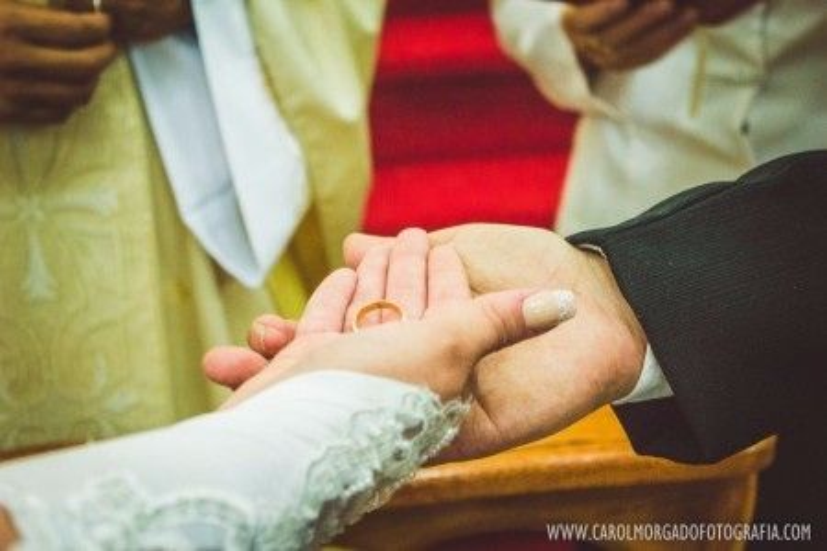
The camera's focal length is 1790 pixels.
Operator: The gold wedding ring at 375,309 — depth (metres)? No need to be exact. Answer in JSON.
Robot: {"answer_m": 0.76}
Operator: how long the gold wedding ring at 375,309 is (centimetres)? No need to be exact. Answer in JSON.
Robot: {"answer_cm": 2}
